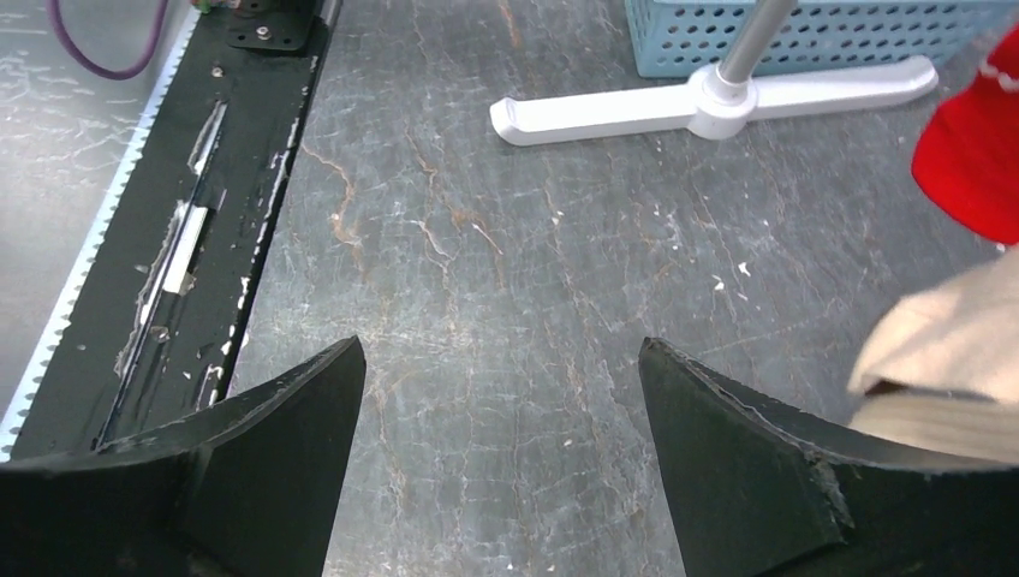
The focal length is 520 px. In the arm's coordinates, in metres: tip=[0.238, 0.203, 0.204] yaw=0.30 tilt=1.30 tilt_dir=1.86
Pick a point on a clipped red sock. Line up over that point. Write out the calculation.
Clipped red sock: pixel (967, 147)
Going straight down, the gripper lands at: (489, 440)
Offset right in the image ≈ 0.205 m
Offset up in the image ≈ 0.103 m
Image right, in the arm's axes = (cos(yaw), sin(yaw)) = (cos(0.30), sin(0.30)) = (0.955, 0.296)
Image up, in the arm's axes = (-sin(yaw), cos(yaw)) = (-0.296, 0.955)
Move = offset right × image right + offset up × image up = 0.205 × (0.955, 0.296) + 0.103 × (-0.296, 0.955) = (0.165, 0.159) m
Target = tip + move = (0.238, 0.203) + (0.165, 0.159) = (0.403, 0.362) m
Length of the move = √(0.165² + 0.159²) = 0.229 m
Lined up before moving (within 0.02 m)? 0.229 ≥ 0.02, so no
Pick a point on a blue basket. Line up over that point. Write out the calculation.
Blue basket: pixel (840, 35)
Going straight down, the gripper lands at: (489, 440)
Offset right in the image ≈ 0.273 m
Offset up in the image ≈ 0.304 m
Image right, in the arm's axes = (cos(yaw), sin(yaw)) = (cos(0.30), sin(0.30)) = (0.955, 0.296)
Image up, in the arm's axes = (-sin(yaw), cos(yaw)) = (-0.296, 0.955)
Move = offset right × image right + offset up × image up = 0.273 × (0.955, 0.296) + 0.304 × (-0.296, 0.955) = (0.171, 0.371) m
Target = tip + move = (0.238, 0.203) + (0.171, 0.371) = (0.409, 0.574) m
Length of the move = √(0.171² + 0.371²) = 0.409 m
Lined up before moving (within 0.02 m)? 0.409 ≥ 0.02, so no
